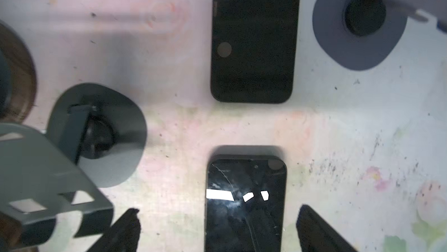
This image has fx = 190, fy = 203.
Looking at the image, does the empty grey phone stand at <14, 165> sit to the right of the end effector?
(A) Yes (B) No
(B) No
